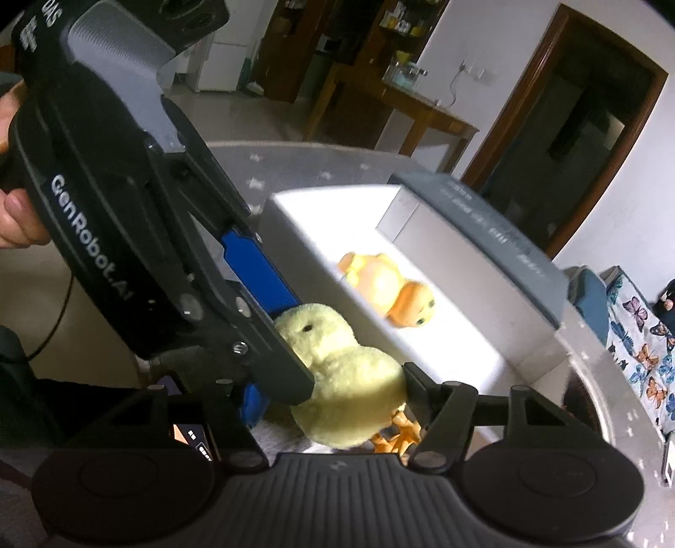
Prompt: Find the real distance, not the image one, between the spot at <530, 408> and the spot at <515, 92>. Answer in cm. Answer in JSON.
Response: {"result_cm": 232.6}

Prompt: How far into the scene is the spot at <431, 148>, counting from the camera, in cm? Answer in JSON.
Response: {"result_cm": 212.5}

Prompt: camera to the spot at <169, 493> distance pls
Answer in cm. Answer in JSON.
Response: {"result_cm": 4.3}

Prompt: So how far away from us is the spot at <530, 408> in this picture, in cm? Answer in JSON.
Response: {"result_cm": 7.4}

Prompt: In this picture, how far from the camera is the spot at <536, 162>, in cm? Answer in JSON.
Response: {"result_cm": 294.0}

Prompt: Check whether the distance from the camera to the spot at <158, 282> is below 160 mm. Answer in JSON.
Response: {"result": true}

